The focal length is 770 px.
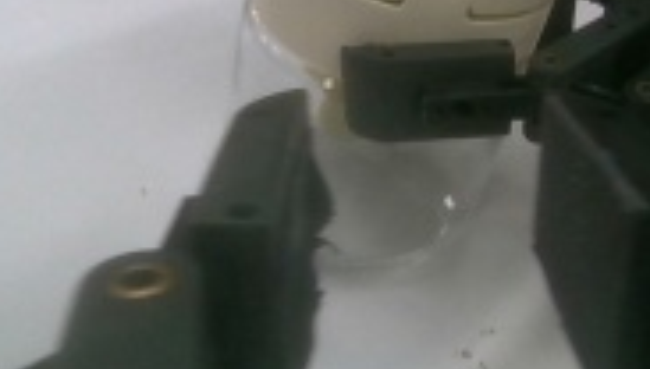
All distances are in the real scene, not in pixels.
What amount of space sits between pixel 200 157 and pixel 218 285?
0.626ft

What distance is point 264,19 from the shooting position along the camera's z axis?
19.6cm

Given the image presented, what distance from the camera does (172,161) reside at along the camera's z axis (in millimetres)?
261

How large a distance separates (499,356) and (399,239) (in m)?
0.04

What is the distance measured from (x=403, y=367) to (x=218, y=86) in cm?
13.3

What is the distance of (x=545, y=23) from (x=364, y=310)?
0.321ft

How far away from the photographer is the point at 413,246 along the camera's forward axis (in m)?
0.23

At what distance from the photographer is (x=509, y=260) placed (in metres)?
0.26

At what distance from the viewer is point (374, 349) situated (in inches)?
8.77

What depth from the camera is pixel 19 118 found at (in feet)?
0.86

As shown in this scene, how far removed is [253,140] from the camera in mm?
95

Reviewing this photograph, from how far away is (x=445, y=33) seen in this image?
0.18m

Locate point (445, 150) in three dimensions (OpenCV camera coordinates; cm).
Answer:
(3.2, -0.9, 20.6)

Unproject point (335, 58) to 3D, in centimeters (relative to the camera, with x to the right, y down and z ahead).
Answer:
(0.3, -3.1, 18.5)

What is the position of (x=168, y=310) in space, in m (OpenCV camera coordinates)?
(-0.014, 0.011, 0.070)

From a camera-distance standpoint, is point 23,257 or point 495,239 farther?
point 495,239

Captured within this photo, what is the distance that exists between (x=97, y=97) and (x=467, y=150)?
0.14 m

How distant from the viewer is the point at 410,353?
0.22 meters

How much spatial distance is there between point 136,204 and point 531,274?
0.13 m
